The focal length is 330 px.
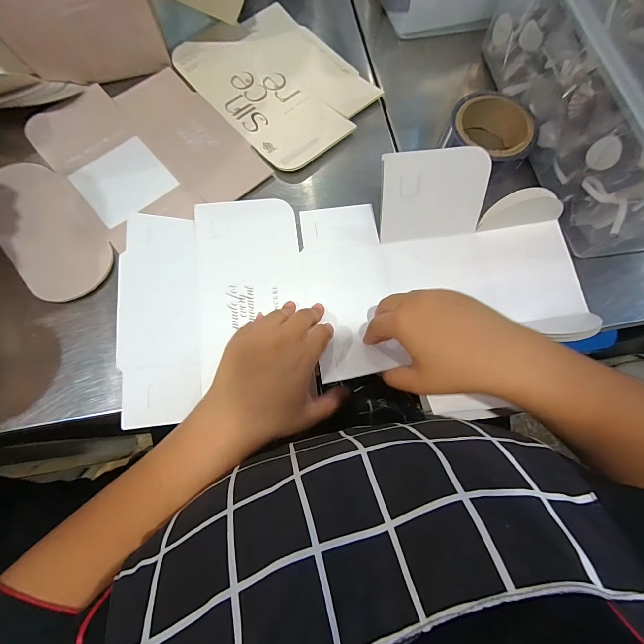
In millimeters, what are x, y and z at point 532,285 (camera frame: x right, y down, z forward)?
(227, -40, 355)

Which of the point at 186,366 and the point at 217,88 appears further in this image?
the point at 217,88

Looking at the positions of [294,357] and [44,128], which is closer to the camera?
[294,357]

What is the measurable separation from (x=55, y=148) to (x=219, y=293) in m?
0.278

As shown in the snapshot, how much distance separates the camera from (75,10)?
34.6 cm

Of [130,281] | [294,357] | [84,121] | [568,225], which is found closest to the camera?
[294,357]

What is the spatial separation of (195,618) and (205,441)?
0.103 metres

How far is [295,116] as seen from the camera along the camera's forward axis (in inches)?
16.16

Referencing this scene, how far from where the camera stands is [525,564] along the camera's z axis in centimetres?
13.6

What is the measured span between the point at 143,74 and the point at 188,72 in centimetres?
5.6

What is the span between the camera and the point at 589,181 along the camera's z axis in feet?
1.098

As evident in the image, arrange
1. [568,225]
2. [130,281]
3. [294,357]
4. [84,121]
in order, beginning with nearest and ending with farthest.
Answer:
[294,357], [130,281], [568,225], [84,121]

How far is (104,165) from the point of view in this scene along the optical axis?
15.41 inches

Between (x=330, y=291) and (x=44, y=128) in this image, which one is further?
(x=44, y=128)

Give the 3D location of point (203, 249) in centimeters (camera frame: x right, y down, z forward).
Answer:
(-12.7, -7.8, 35.4)

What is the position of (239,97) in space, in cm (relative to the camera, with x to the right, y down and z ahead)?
(-10.5, -28.7, 42.1)

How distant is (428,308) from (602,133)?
264 millimetres

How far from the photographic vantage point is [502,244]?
0.363m

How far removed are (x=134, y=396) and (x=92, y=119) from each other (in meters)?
0.356

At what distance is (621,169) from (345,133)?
0.935 ft

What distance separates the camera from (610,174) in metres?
0.327

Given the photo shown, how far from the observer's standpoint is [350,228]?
14.51 inches

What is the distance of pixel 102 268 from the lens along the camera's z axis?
350mm
